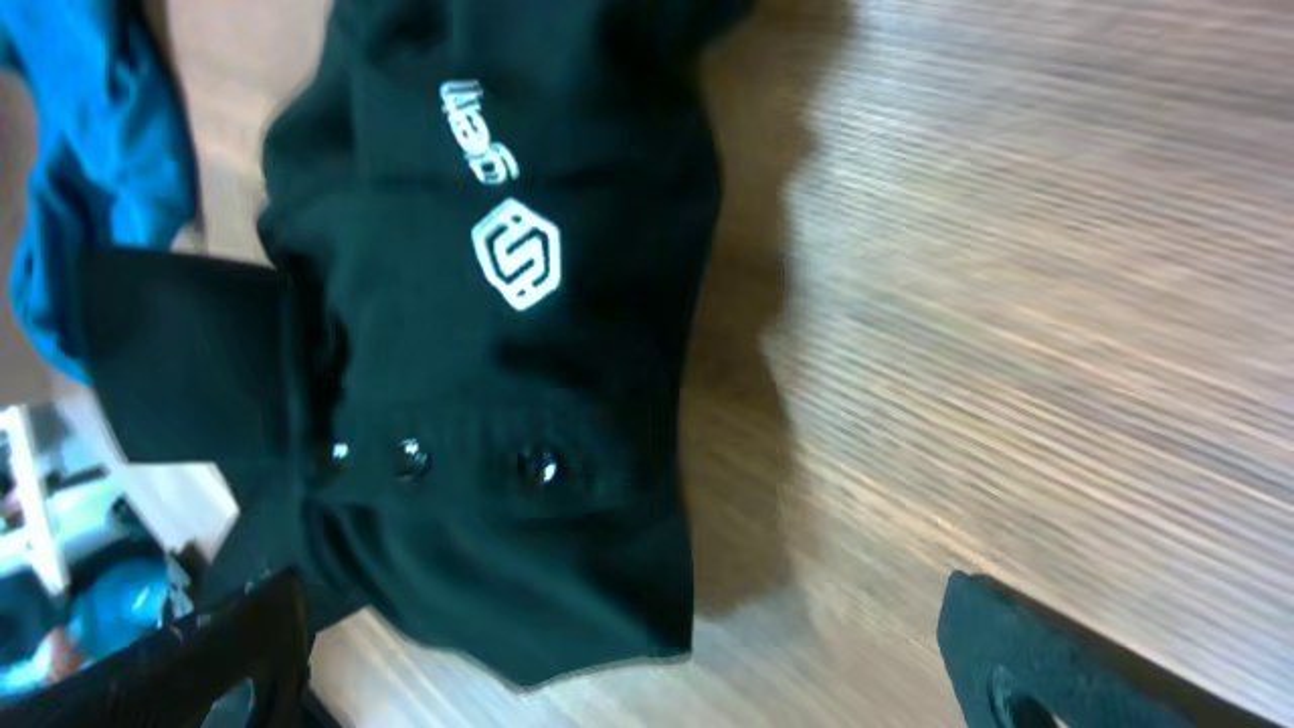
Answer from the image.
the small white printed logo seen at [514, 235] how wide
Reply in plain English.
Around 2.3 centimetres across.

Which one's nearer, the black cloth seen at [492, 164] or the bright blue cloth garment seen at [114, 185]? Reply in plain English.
The black cloth, by the look of it.

